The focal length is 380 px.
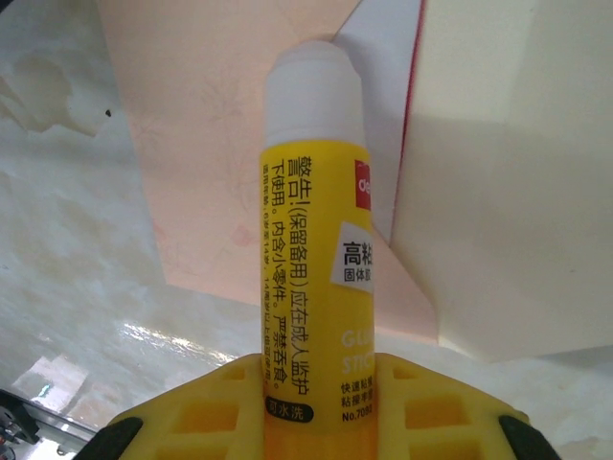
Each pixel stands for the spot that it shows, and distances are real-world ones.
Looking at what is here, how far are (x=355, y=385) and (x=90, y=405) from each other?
0.968ft

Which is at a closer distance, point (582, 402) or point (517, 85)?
point (517, 85)

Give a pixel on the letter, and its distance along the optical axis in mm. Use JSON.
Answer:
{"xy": [392, 104], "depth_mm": 93}

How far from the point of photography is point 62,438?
357 millimetres

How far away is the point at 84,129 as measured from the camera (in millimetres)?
135

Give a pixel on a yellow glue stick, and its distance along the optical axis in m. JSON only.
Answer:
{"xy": [311, 248], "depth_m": 0.075}

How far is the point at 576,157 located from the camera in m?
0.09

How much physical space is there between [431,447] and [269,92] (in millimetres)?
75

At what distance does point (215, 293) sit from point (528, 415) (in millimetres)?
129

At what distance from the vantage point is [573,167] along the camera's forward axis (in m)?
0.09

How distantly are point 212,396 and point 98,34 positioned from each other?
0.11 meters

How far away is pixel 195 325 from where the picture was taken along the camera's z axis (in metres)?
0.18

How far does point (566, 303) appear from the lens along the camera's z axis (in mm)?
108

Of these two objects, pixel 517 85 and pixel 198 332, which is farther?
pixel 198 332

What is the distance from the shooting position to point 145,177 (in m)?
0.14

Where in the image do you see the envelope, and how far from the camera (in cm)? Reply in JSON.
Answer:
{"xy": [201, 144], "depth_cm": 11.9}

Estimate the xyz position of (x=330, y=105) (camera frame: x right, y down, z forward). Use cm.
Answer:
(0.5, -2.6, 7.7)

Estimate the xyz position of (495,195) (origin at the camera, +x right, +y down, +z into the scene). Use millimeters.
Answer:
(49, -10, 97)

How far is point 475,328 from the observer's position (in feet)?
0.40

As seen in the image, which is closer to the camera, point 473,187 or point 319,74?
point 319,74
